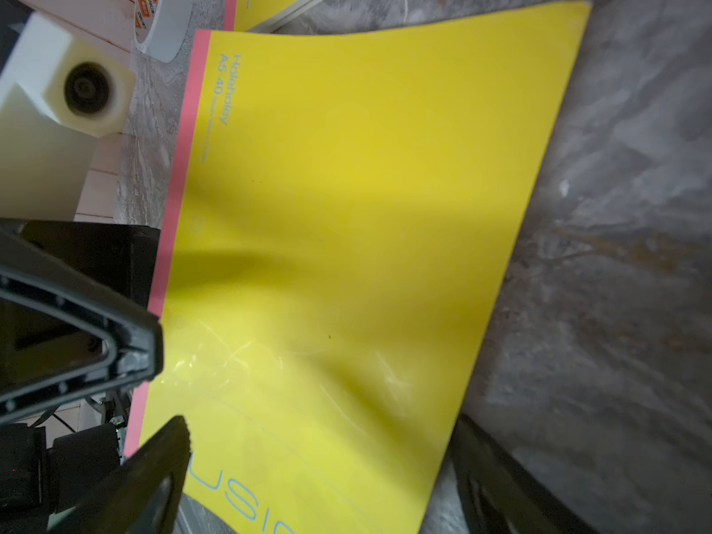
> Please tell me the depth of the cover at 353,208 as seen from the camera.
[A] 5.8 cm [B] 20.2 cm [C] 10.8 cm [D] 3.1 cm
C
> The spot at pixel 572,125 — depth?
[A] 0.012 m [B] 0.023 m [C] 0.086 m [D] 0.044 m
C
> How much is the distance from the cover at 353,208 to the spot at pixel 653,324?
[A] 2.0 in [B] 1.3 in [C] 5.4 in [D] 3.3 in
D
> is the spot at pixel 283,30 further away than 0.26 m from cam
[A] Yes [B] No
B
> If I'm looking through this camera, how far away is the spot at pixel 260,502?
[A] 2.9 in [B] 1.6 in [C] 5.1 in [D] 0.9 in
C
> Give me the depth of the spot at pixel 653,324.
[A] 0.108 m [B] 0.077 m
B
